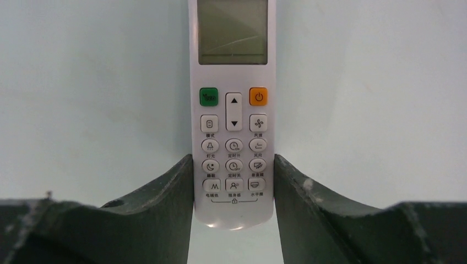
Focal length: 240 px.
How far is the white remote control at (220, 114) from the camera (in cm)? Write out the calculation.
Real size ≈ 4.2 cm
Edges: (191, 115), (274, 114)
Apparent size = √((274 − 191)² + (115 − 114)²) = 83 px
Distance = focal length × real size / apparent size = 240 × 4.2 / 83 = 12.1 cm
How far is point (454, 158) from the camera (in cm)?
16.8
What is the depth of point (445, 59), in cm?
15.6
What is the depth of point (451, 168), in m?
0.169
